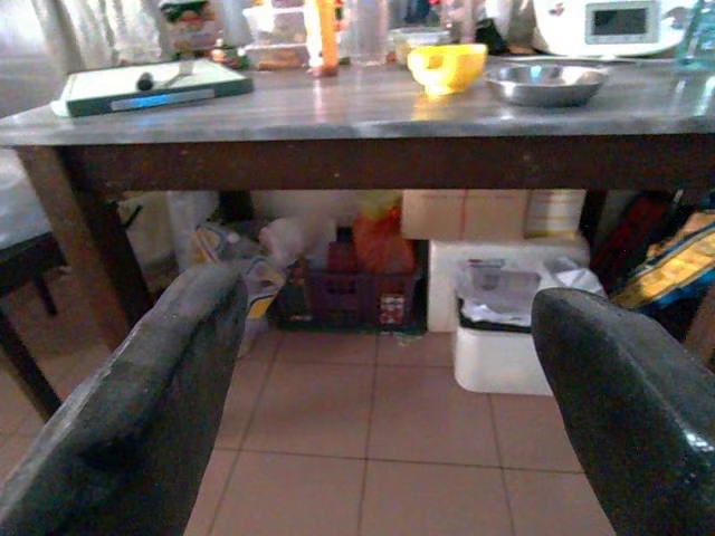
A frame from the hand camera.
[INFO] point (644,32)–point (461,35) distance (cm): 34.5
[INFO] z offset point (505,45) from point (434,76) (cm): 37.3
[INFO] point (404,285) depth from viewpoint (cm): 123.0
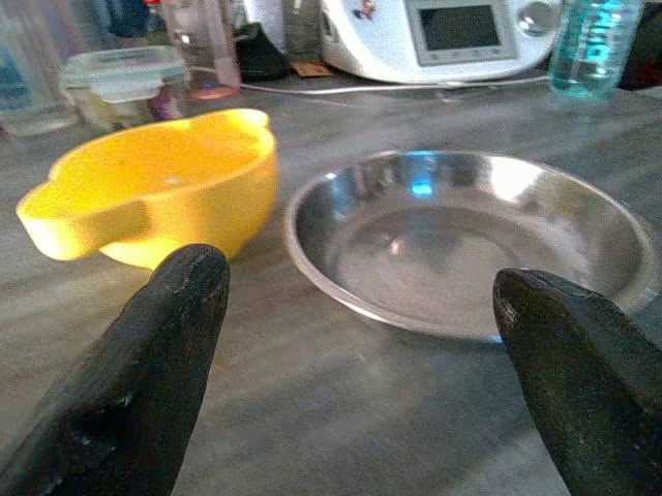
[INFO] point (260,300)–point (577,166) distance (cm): 25.7
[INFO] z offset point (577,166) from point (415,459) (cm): 17.7
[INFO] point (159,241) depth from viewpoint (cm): 17.8
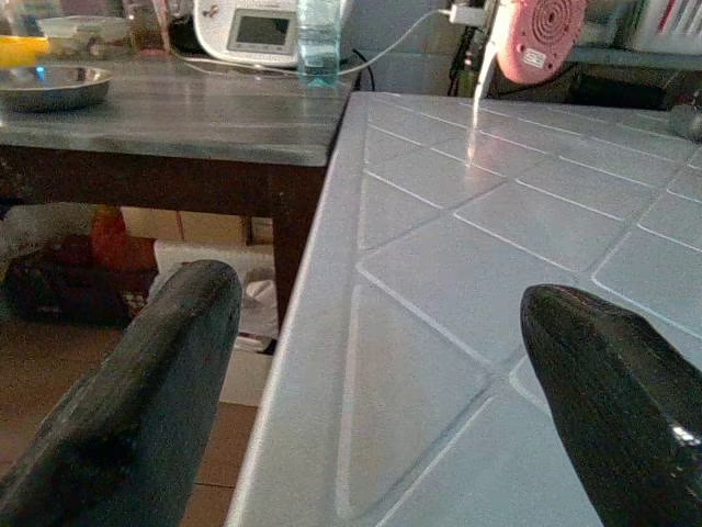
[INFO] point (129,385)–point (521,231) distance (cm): 30.6
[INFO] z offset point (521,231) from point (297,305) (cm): 8.9
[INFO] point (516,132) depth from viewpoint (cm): 56.7
